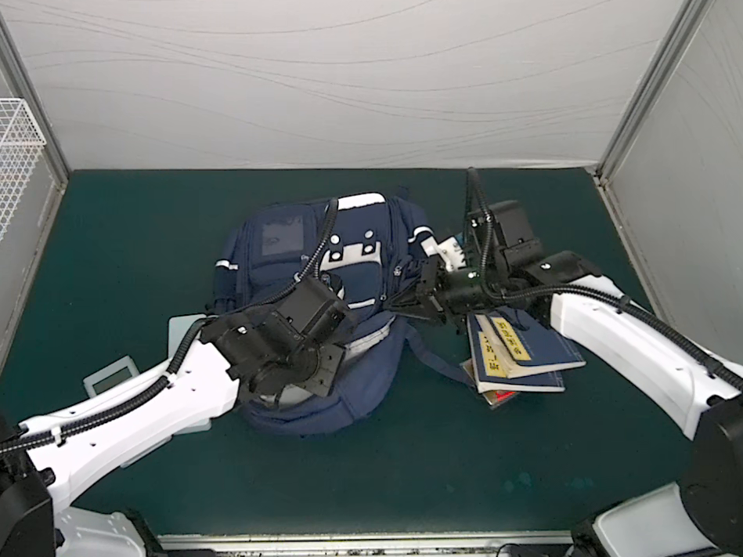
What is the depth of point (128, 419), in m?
0.471
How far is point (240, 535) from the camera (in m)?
0.791
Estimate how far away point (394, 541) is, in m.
0.794
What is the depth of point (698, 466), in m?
0.464
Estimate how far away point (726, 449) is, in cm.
43.8
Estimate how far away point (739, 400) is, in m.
0.463
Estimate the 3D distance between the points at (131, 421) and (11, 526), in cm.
10.6
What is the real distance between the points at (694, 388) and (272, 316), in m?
0.387
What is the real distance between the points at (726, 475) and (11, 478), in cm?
57.1
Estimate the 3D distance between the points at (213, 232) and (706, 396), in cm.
83.1
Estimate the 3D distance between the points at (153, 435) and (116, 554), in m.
0.201
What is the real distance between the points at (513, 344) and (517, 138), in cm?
49.1
